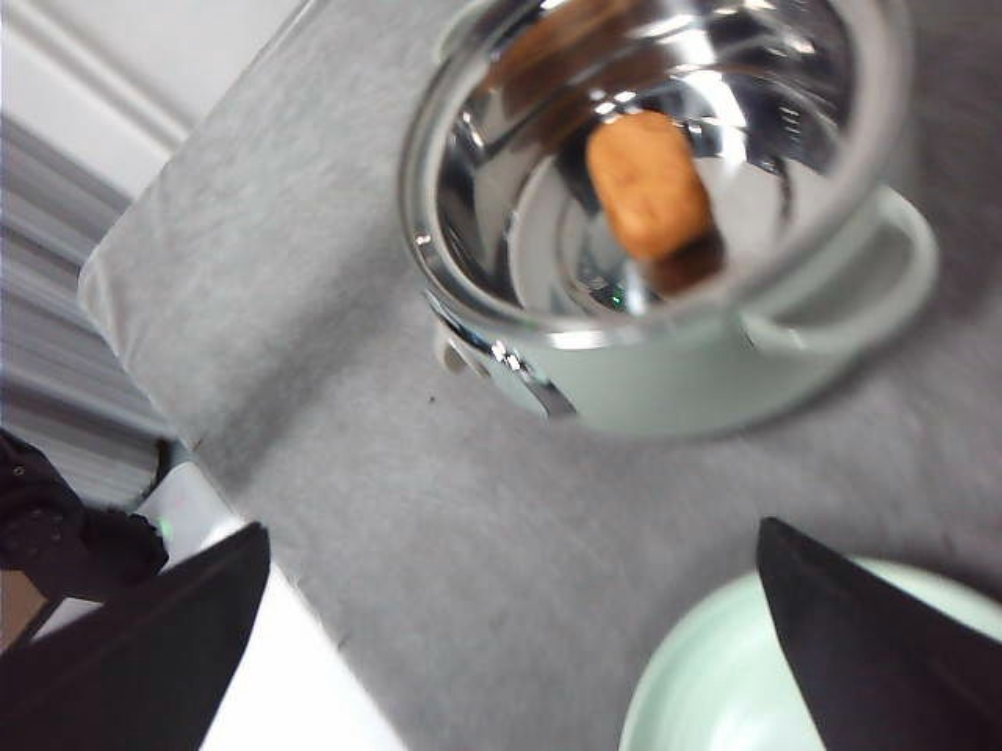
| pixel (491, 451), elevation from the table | 0.0 cm |
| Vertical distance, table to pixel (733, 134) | 3.9 cm |
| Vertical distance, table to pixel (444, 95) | 13.4 cm |
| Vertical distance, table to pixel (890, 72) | 13.4 cm |
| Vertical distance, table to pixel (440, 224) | 11.9 cm |
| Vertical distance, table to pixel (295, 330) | 0.0 cm |
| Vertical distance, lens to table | 36.9 cm |
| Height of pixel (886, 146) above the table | 13.2 cm |
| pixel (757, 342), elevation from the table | 11.1 cm |
